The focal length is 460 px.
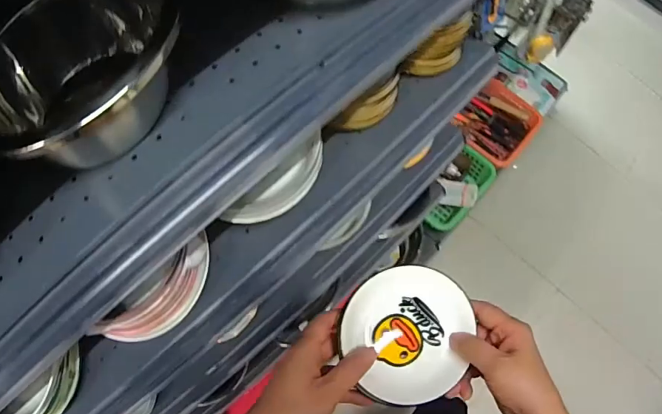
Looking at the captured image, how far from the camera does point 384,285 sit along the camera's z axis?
422mm

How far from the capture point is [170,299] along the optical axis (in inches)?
17.87

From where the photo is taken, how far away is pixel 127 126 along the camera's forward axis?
31.5cm

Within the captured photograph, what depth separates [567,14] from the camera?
4.171ft

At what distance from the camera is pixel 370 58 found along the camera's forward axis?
1.249 feet

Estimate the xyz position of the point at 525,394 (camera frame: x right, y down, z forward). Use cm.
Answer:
(16.7, 16.7, 34.7)

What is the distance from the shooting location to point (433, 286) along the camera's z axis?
0.426 meters

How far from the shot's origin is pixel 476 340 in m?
0.401

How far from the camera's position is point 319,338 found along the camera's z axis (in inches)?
15.39

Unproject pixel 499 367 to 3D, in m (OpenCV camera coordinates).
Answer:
(0.143, 0.140, 0.355)

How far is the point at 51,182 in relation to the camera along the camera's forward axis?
0.318 m
